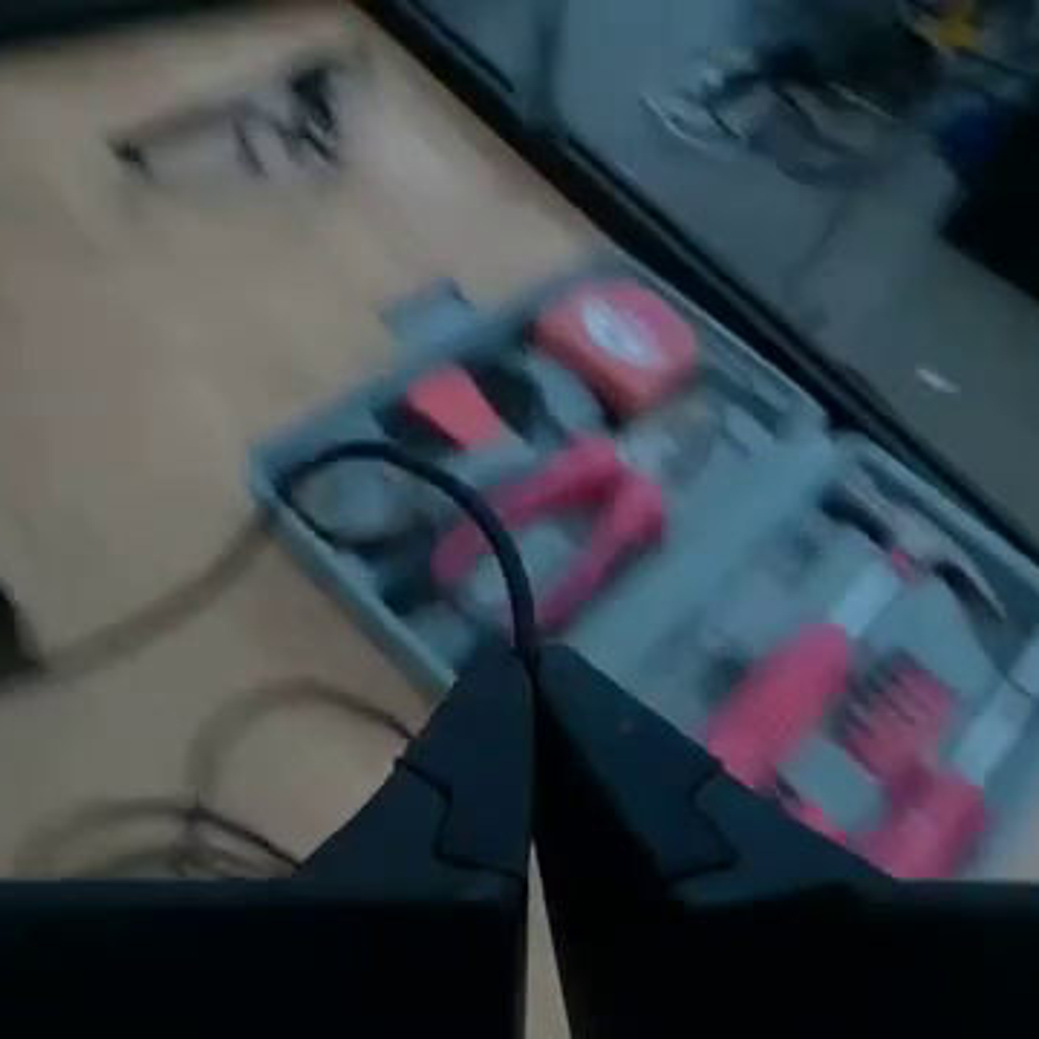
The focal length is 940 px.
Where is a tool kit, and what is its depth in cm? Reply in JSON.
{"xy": [772, 581], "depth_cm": 32.6}
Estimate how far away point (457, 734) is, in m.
0.079
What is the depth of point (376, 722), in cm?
29.2
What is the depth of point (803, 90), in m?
2.248
